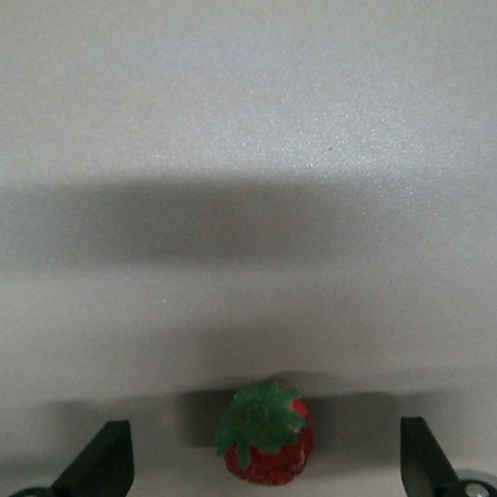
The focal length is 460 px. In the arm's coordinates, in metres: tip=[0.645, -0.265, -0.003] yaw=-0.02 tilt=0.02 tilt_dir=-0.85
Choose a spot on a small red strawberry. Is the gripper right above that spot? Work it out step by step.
Small red strawberry: at (264, 439)
Going straight down, the gripper lands at: (267, 428)
Error right in the picture ~ 0.000 m
Error up in the picture ~ 0.007 m (measured parallel to the ground, though from here the point appears below the landing spot)
Picture right, in the arm's axes = (cos(yaw), sin(yaw)) = (cos(-0.02), sin(-0.02)) = (1.000, -0.020)
Picture up, in the arm's axes = (-sin(yaw), cos(yaw)) = (0.020, 1.000)
Move = error right * picture right + error up * picture up = 0.000 * (1.000, -0.020) + 0.007 * (0.020, 1.000) = (0.000, 0.007) m
Target = tip + move = (0.645, -0.265) + (0.000, 0.007) = (0.645, -0.258) m
Distance to move = sqrt(0.000**2 + 0.007**2) = 0.007 m
Lined up (within 0.02 m)? 0.007 < 0.02, so yes
